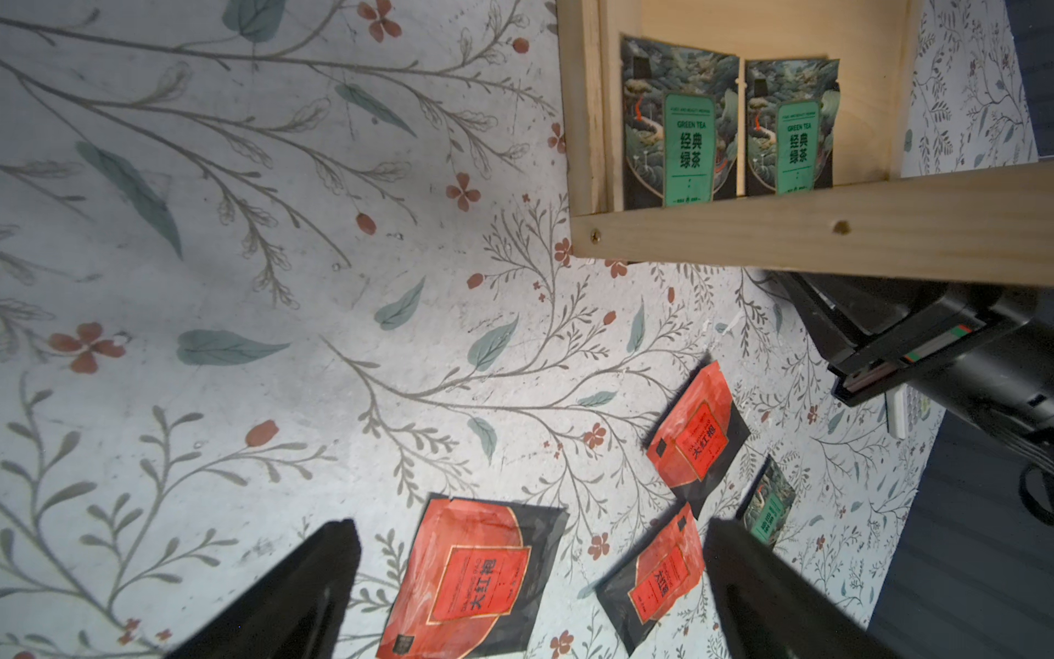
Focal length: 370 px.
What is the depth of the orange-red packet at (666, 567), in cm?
25.8
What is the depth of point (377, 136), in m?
0.141
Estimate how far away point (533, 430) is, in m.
0.197
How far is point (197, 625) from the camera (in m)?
0.140
